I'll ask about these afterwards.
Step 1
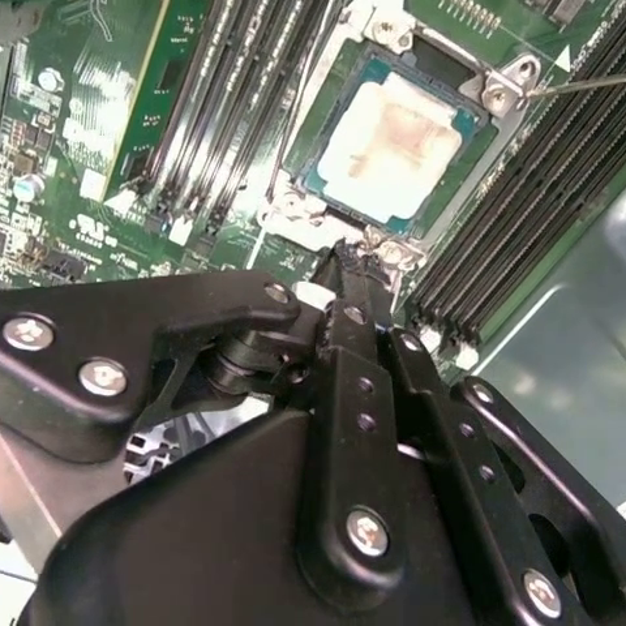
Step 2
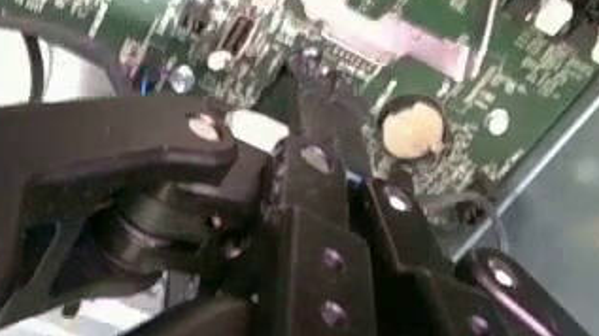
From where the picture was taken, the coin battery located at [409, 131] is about 9 inches away.
